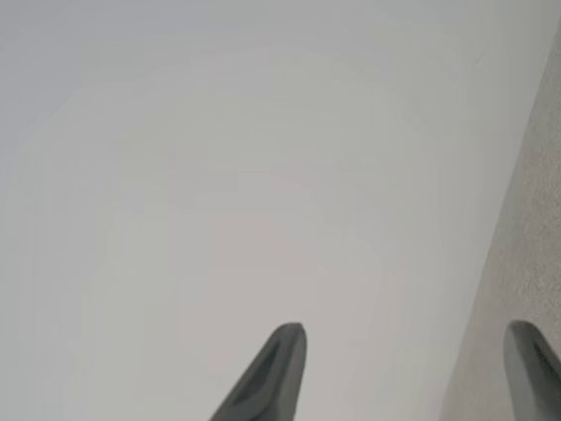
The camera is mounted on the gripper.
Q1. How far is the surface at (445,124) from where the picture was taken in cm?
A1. 51.4 centimeters

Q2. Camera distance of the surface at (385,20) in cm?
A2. 48.8 centimeters

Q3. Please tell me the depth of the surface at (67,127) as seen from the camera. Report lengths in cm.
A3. 54.0 centimeters

